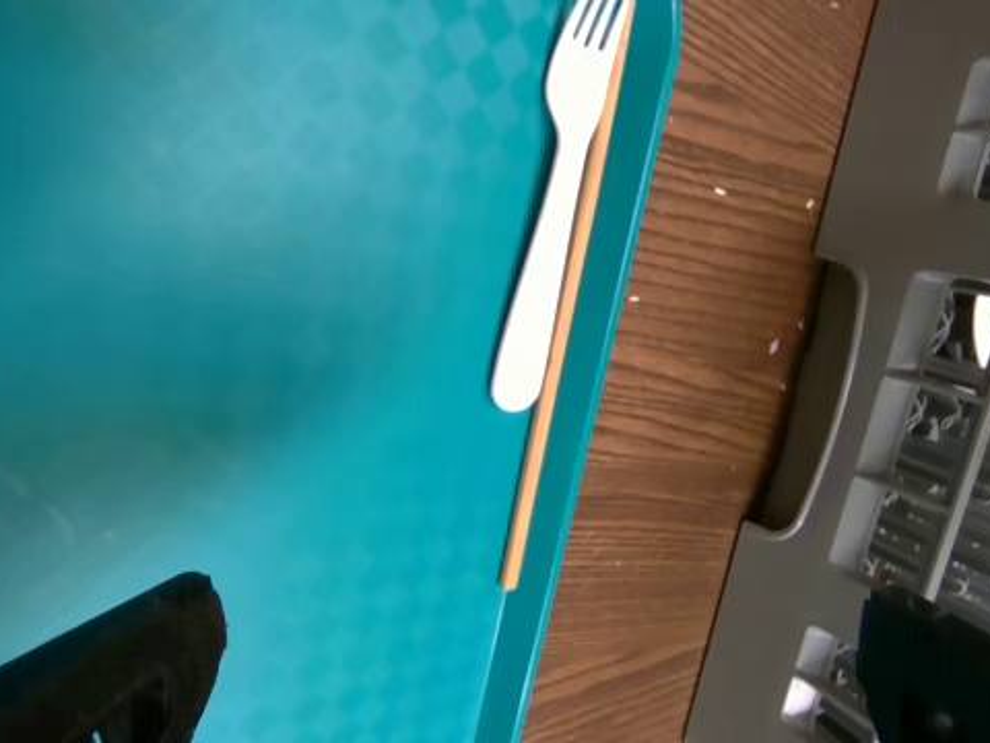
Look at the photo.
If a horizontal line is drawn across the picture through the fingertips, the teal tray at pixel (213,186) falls above it.
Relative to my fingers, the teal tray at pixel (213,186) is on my left.
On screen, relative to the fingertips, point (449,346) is higher.
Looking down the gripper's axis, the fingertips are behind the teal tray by 123 mm.
